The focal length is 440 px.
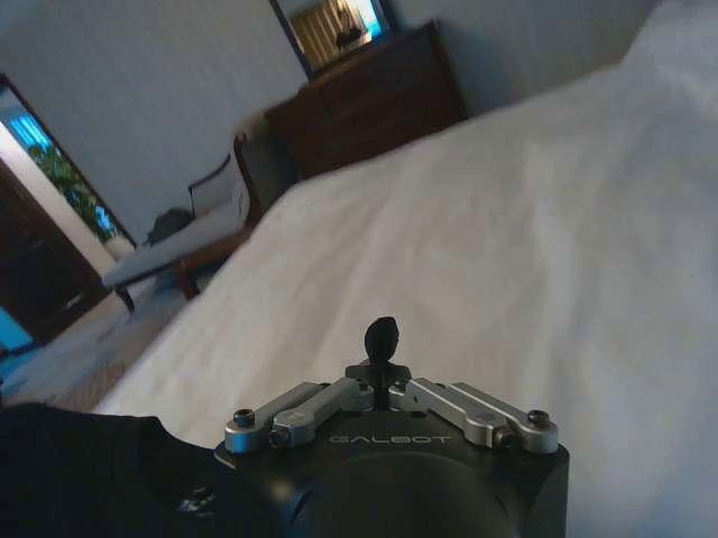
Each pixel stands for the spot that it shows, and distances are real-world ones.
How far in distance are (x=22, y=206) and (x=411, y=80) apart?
3923 millimetres

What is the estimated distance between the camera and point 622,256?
0.420 m

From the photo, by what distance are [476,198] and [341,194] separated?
47.4 cm

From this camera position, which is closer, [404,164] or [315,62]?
[404,164]

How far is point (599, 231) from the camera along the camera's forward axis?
0.464 m

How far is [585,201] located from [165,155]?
3770 mm

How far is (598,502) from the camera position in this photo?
27.3 centimetres

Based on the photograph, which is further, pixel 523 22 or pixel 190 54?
pixel 190 54

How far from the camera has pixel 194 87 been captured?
3.317 meters

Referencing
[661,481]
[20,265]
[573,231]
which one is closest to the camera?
[661,481]

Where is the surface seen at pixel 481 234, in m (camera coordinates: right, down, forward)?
(0.178, -0.053, 0.611)

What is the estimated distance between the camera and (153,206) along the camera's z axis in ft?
13.053

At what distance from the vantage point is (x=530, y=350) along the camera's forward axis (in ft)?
1.288

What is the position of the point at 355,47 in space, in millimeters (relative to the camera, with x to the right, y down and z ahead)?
(7, -1505, 2917)

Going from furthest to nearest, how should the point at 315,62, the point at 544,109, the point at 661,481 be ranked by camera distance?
1. the point at 315,62
2. the point at 544,109
3. the point at 661,481

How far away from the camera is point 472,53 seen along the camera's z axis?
2828mm

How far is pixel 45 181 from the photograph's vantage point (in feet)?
14.722

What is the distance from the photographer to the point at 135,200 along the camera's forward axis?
3984 millimetres

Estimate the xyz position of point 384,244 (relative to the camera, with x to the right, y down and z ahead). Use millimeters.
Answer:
(51, -47, 743)

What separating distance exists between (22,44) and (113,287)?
202.2 cm

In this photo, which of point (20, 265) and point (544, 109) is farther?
point (20, 265)

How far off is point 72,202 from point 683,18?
5435 millimetres

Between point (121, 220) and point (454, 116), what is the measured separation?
321.7cm
